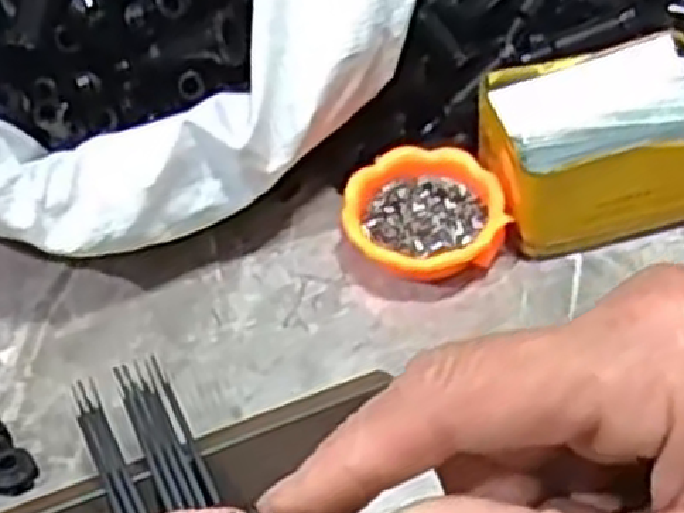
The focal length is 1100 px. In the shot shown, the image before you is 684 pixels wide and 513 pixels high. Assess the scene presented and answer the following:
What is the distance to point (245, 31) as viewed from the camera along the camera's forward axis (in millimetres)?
519

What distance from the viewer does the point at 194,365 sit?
0.520 meters

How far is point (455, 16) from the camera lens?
628 millimetres

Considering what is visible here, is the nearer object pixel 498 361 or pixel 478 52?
pixel 498 361

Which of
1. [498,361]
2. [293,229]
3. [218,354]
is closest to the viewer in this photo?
[498,361]

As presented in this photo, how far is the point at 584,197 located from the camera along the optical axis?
52.0 centimetres

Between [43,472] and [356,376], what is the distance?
14.4 cm

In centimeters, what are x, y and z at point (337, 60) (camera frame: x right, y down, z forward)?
(-0.2, -9.3, 52.9)

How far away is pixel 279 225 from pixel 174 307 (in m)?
0.075

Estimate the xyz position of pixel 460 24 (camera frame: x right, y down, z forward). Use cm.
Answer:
(6.6, -12.9, 62.1)

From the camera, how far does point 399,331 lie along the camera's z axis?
52.0 centimetres

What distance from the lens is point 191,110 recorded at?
0.510 meters

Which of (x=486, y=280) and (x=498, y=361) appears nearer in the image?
(x=498, y=361)

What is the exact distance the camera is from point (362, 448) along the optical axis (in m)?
0.204

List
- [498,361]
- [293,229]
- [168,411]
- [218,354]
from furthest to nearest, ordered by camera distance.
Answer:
[293,229] > [218,354] > [168,411] > [498,361]

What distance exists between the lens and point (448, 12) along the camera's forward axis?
24.86 inches

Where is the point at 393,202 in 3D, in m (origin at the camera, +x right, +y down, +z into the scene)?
(0.026, -0.027, 0.562)

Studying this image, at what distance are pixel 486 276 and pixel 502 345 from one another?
34.9 cm

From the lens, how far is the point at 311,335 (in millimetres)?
526

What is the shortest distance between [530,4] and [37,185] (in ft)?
0.953

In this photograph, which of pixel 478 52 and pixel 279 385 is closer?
pixel 279 385

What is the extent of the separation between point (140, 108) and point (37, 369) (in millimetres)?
133

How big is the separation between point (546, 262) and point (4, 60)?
0.271 m
